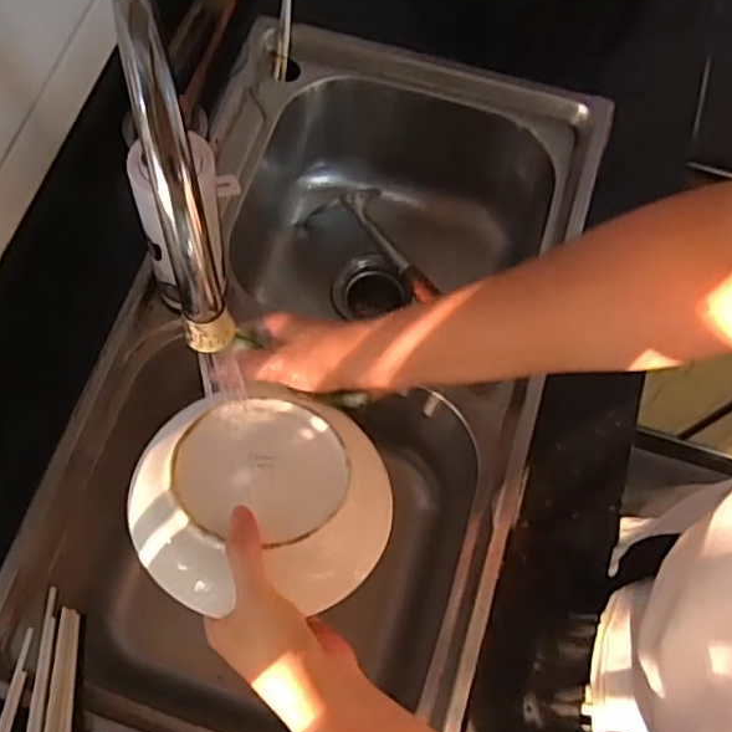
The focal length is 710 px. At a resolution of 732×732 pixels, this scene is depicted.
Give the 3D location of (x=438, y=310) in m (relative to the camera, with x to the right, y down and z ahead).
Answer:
(0.044, -0.033, 0.464)

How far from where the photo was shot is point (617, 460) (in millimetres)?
639

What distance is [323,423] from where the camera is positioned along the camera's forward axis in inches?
18.70

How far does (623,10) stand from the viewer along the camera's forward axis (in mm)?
1191

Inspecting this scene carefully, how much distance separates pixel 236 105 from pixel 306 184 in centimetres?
14.8

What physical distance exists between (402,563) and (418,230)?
1.527ft

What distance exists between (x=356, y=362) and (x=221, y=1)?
511 millimetres

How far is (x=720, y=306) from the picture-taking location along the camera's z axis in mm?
407

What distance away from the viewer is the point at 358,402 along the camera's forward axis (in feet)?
1.620

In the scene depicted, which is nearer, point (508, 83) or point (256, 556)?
point (256, 556)

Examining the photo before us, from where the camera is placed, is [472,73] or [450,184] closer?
[472,73]

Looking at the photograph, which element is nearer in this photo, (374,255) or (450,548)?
(450,548)

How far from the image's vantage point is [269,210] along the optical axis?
2.981 feet

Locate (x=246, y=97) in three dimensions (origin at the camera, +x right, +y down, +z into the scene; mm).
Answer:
(-132, -286, 797)

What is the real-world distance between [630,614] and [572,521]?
0.125m

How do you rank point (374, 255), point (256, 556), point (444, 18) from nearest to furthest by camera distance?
point (256, 556) < point (374, 255) < point (444, 18)

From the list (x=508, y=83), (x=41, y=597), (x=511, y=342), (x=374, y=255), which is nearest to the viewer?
(x=511, y=342)

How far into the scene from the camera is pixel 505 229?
871 millimetres

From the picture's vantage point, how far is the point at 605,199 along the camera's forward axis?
839mm

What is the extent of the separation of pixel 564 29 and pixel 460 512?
83.6 cm

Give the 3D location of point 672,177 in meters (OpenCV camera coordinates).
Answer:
(0.323, -0.196, 0.827)

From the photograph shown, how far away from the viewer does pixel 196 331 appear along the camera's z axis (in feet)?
1.241

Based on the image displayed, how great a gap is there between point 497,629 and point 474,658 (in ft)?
0.349
